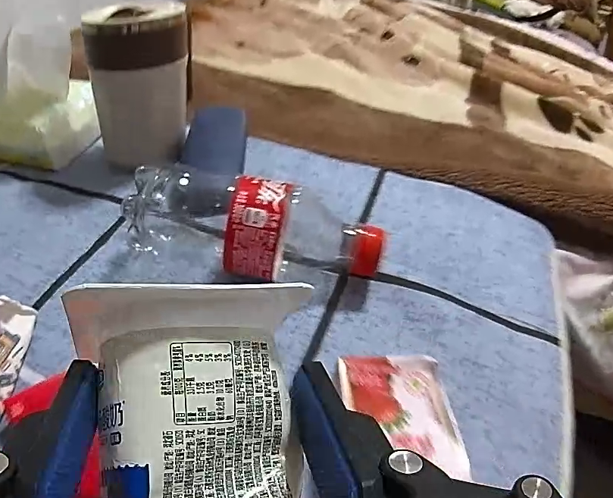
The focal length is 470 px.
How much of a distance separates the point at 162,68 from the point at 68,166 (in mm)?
133

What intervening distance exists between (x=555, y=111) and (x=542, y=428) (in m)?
0.710

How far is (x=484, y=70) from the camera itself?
86.5 centimetres

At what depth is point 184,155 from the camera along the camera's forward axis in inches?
15.16

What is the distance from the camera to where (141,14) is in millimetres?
341

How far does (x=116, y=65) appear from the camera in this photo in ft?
1.120

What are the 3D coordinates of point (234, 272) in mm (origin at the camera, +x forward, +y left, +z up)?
(301, 47, -15)

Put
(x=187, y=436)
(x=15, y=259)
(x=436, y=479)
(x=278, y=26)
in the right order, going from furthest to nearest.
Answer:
(x=278, y=26), (x=15, y=259), (x=187, y=436), (x=436, y=479)

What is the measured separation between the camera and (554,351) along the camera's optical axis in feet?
0.920

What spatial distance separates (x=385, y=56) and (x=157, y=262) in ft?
2.463

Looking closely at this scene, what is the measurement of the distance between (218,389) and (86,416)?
3.4 cm

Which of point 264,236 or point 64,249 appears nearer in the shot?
point 264,236

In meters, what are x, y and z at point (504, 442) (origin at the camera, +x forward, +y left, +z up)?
(0.227, -0.115, -0.102)

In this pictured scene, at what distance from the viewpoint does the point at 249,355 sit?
0.121 metres

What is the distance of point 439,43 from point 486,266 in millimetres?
828

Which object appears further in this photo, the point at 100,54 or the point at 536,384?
the point at 100,54

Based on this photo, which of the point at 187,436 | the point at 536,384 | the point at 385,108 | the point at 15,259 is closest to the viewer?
the point at 187,436

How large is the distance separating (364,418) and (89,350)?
72 mm

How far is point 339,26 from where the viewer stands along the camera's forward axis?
40.56 inches

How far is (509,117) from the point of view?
74.0 cm

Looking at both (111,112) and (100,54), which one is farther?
(111,112)

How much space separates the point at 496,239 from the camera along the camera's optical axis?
1.195 feet

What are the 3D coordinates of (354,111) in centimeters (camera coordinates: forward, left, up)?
(63.7, -7.4, 19.0)
